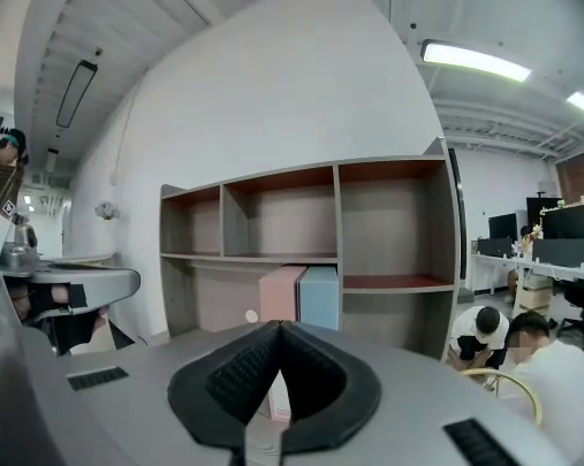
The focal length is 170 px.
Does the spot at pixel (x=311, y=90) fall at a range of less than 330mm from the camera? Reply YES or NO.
NO.
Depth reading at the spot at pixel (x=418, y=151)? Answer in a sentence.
Its depth is about 411mm.
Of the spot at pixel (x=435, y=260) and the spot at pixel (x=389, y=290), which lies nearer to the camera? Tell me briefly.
Going with the spot at pixel (x=389, y=290).
